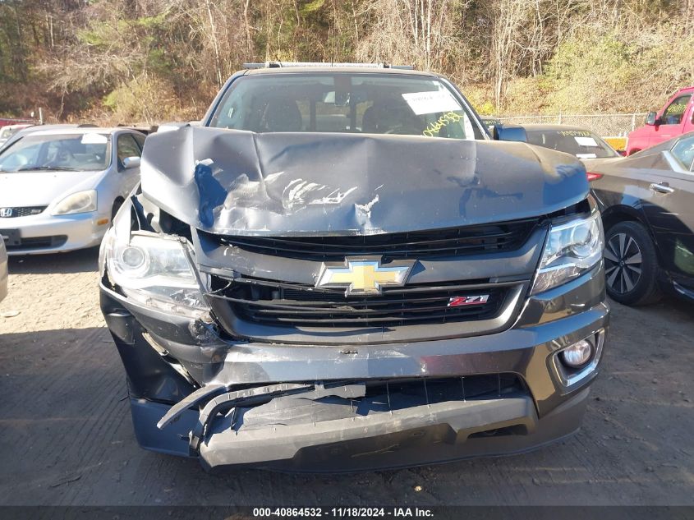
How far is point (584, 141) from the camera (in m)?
8.09
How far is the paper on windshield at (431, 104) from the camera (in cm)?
372.9
